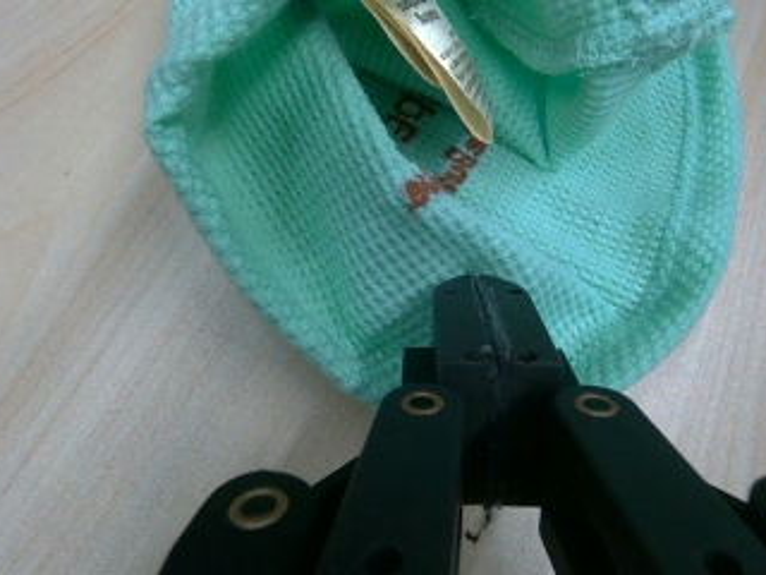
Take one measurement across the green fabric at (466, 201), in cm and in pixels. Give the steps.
True size ≈ 11.0 cm
Edge pixels: (185, 201), (736, 201)
Size in pixels = 736 − 185 = 551 px
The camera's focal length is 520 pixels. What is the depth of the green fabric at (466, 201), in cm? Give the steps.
Distance from the camera = focal length × true size ÷ size in pixels = 520 × 11.0 ÷ 551 = 10.4 cm
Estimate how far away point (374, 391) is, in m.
0.09
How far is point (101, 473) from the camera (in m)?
0.10
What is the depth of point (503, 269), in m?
0.10
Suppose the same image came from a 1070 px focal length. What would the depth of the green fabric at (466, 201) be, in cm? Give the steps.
Distance from the camera = focal length × true size ÷ size in pixels = 1070 × 11.0 ÷ 551 = 21.4 cm
